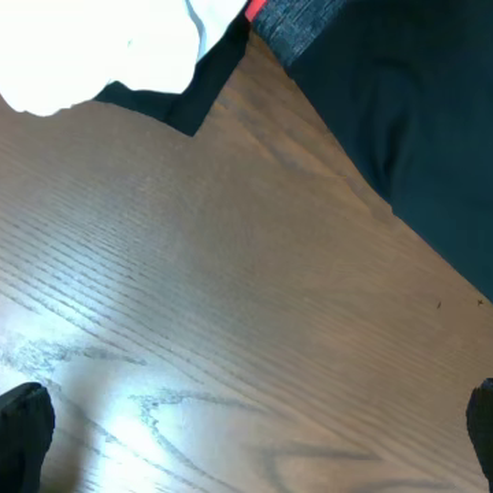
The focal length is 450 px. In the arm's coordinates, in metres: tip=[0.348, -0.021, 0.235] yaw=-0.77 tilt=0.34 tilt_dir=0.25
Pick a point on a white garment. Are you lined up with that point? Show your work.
White garment: pixel (59, 47)
Spot straight below the gripper: (201, 238)
Error right in the image ~ -0.081 m
Error up in the image ~ 0.118 m
Image right, in the arm's axes = (cos(yaw), sin(yaw)) = (cos(-0.77), sin(-0.77)) = (0.718, -0.696)
Image up, in the arm's axes = (-sin(yaw), cos(yaw)) = (0.696, 0.718)
Move = error right * image right + error up * image up = -0.081 * (0.718, -0.696) + 0.118 * (0.696, 0.718) = (0.024, 0.141) m
Target = tip + move = (0.348, -0.021) + (0.024, 0.141) = (0.372, 0.120) m
Length of the move = sqrt(0.024**2 + 0.141**2) = 0.143 m
Lined up (within 0.02 m)? 0.143 >= 0.02, so no
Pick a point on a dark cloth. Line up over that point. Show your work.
Dark cloth: pixel (470, 93)
Spot straight below the gripper: (201, 238)
Error right in the image ~ 0.208 m
Error up in the image ~ 0.111 m
Image right, in the arm's axes = (cos(yaw), sin(yaw)) = (cos(-0.77), sin(-0.77)) = (0.718, -0.696)
Image up, in the arm's axes = (-sin(yaw), cos(yaw)) = (0.696, 0.718)
Move = error right * image right + error up * image up = 0.208 * (0.718, -0.696) + 0.111 * (0.696, 0.718) = (0.227, -0.065) m
Target = tip + move = (0.348, -0.021) + (0.227, -0.065) = (0.575, -0.086) m
Length of the move = sqrt(0.227**2 + (-0.065)**2) = 0.236 m
Already lined up (within 0.02 m)? 0.236 >= 0.02, so no
